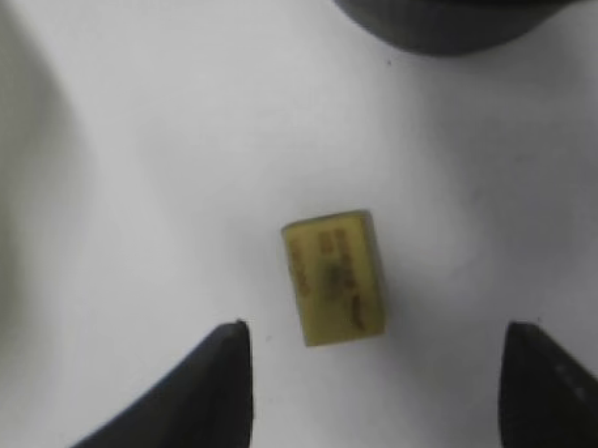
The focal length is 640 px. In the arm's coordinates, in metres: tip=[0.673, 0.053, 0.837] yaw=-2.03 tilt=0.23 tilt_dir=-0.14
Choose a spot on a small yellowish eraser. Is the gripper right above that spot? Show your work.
Small yellowish eraser: pixel (331, 250)
Going straight down, the gripper lands at: (385, 304)
Error right in the image ≈ -0.014 m
Error up in the image ≈ 0.015 m
Image right, in the arm's axes = (cos(yaw), sin(yaw)) = (cos(-2.03), sin(-2.03)) = (-0.443, -0.896)
Image up, in the arm's axes = (-sin(yaw), cos(yaw)) = (0.896, -0.443)
Move = error right · image right + error up · image up = -0.014 · (-0.443, -0.896) + 0.015 · (0.896, -0.443) = (0.020, 0.006) m
Goal = tip + move = (0.673, 0.053) + (0.020, 0.006) = (0.693, 0.059) m
Distance to move = √(0.020² + 0.006²) = 0.021 m
Lined up (within 0.02 m)? 0.021 ≥ 0.02, so no
